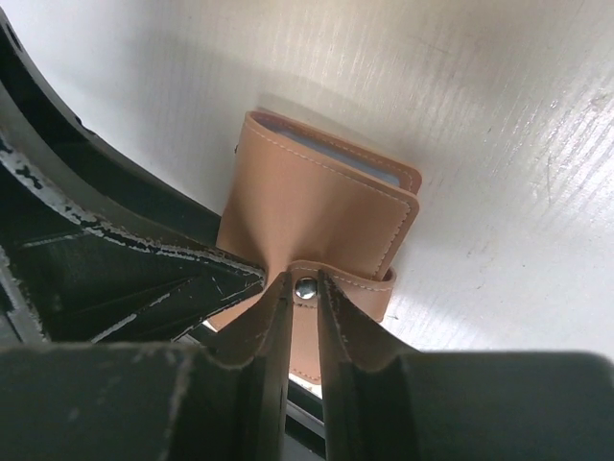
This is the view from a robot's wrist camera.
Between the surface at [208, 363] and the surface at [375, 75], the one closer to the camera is the surface at [208, 363].
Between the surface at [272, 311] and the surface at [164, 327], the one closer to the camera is the surface at [272, 311].
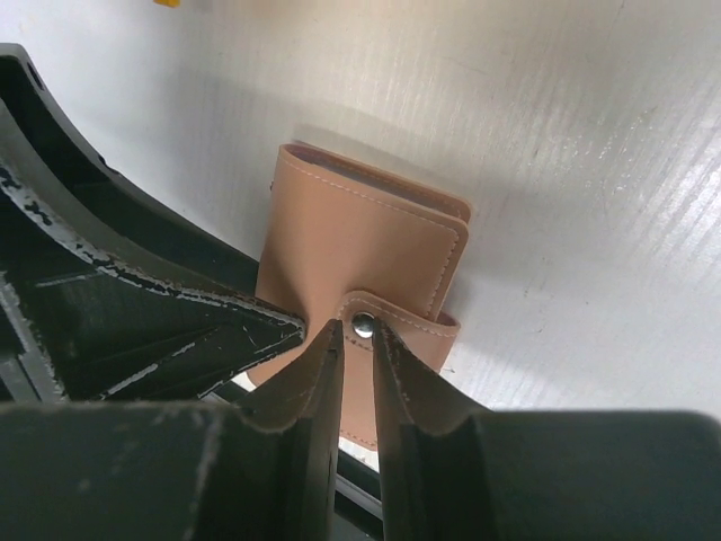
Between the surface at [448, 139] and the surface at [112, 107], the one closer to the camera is the surface at [448, 139].
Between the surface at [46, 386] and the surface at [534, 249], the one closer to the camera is the surface at [46, 386].
